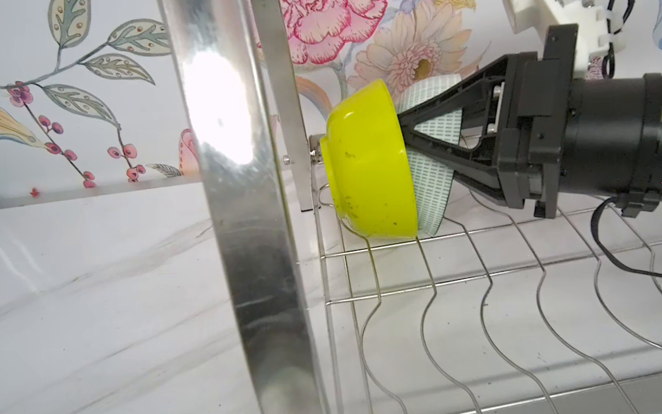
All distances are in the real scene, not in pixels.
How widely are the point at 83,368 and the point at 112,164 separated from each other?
27.3cm

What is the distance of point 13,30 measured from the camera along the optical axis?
426 mm

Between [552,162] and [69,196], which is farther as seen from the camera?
[69,196]

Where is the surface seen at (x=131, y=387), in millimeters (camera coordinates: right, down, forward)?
(-141, 121, 289)

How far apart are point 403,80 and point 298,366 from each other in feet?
1.315

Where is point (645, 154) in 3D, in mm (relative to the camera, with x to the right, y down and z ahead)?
(146, -22, 175)

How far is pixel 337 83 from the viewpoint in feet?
1.521

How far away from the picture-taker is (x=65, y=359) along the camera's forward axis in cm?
31.6

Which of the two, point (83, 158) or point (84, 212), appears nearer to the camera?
point (84, 212)

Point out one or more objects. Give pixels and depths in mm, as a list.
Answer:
- pale aqua bowl [431,186]: 252 mm
- lime-yellow bowl [366,162]: 252 mm

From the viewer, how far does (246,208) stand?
0.356 feet

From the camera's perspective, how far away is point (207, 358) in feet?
0.974

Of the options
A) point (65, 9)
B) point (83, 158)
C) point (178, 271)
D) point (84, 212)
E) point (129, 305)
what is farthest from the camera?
point (83, 158)

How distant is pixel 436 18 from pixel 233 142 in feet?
1.282

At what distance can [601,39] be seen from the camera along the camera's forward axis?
21.5 centimetres

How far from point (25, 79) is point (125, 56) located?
11.0 centimetres

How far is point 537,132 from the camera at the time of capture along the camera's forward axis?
0.577 feet

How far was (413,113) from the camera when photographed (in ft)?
0.843
